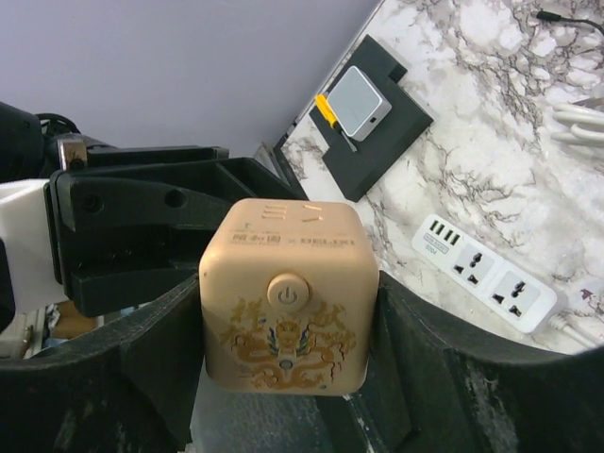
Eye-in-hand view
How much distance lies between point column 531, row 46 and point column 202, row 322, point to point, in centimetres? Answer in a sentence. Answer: They're about 47 centimetres apart.
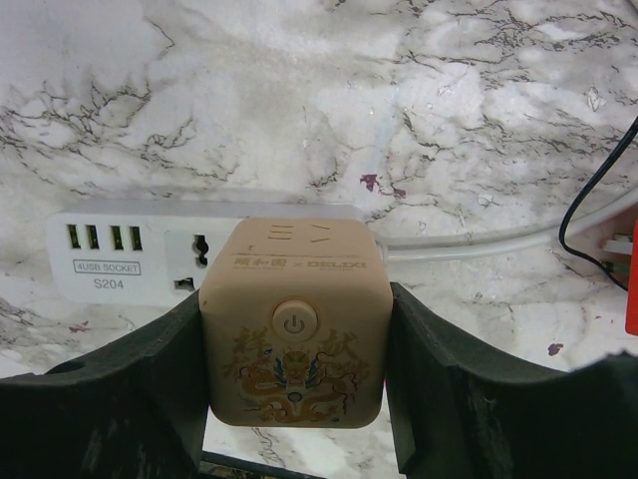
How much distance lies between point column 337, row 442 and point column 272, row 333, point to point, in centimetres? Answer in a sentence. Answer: They're about 19 centimetres apart.
